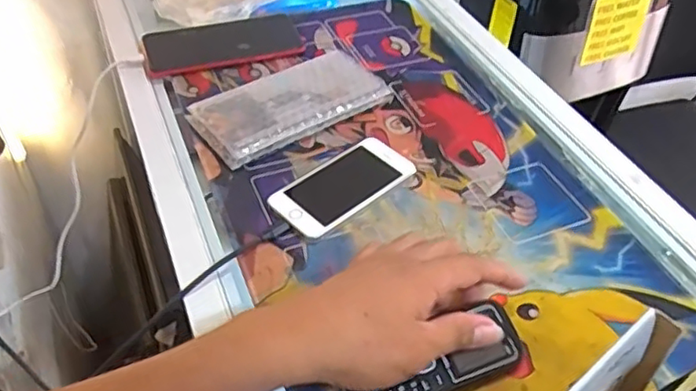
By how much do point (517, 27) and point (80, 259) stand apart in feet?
2.95

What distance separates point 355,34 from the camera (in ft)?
2.31

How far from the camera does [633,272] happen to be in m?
0.47

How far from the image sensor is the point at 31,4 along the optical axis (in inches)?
38.17

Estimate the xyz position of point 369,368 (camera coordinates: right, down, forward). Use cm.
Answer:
(1.2, 9.5, 34.7)

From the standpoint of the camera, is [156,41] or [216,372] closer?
[216,372]

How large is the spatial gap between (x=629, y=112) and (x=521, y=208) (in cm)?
145.0

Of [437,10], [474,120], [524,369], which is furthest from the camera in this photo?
[437,10]

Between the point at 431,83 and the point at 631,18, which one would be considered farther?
the point at 631,18

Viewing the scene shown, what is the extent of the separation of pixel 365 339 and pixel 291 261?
0.441 ft

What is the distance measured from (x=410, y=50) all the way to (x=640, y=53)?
2.048 feet

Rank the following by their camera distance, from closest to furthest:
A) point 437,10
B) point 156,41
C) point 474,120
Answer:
point 474,120 < point 156,41 < point 437,10

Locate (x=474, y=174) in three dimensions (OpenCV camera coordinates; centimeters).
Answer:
(10.9, -1.8, 54.4)

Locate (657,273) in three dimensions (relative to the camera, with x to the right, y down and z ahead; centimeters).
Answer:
(23.3, 5.8, 47.7)

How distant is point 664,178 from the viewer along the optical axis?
1.75 meters

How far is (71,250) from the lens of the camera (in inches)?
47.52

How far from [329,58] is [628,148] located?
1.41 m

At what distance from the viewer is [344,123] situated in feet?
1.90

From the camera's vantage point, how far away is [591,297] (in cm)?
45.8

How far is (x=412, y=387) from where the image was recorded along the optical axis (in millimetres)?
386

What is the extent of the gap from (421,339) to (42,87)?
974mm

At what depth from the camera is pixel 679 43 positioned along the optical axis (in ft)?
5.62

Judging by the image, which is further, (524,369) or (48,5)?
(48,5)
